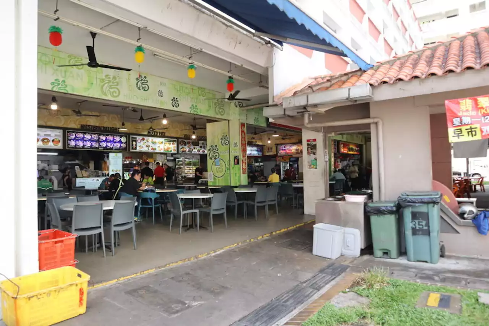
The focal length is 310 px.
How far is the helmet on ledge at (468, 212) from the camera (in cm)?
498.4
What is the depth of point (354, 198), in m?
5.488
